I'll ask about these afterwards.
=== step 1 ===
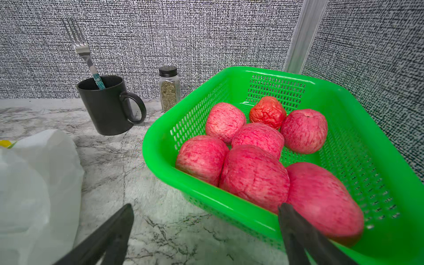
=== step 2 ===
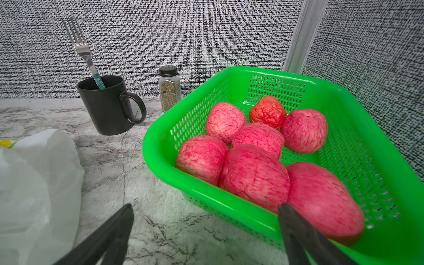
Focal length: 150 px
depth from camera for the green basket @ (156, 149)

0.159 m

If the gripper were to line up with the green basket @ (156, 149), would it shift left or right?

left

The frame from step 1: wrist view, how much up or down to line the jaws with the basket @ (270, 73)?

up 0.036 m

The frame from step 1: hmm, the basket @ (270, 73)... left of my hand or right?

right

